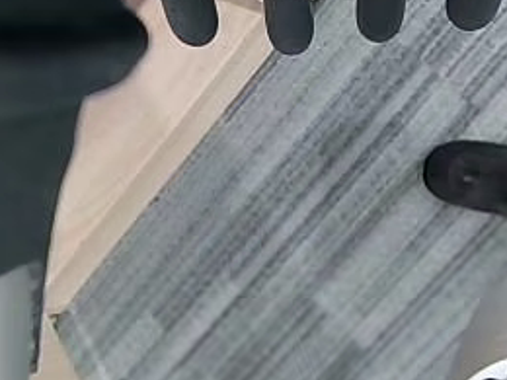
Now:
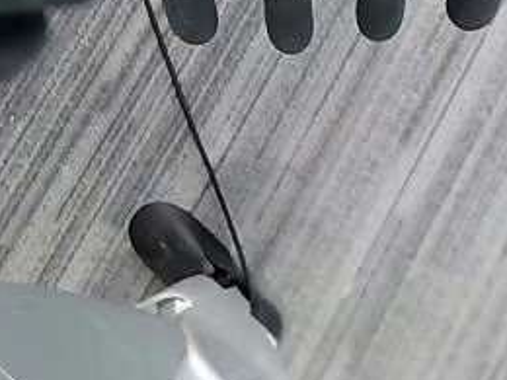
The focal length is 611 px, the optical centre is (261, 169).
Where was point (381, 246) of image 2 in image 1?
out of view
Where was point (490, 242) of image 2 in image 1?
out of view
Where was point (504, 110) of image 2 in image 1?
out of view
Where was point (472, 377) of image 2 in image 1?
out of view
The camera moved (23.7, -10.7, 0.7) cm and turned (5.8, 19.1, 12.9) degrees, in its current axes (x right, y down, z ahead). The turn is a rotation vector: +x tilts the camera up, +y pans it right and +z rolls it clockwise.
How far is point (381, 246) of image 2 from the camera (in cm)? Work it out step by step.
Same point in image 1: out of view, so can't triangulate
Depth: about 63.6 cm
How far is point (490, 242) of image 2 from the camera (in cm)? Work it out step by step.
Same point in image 1: out of view, so can't triangulate
Depth: about 64.5 cm
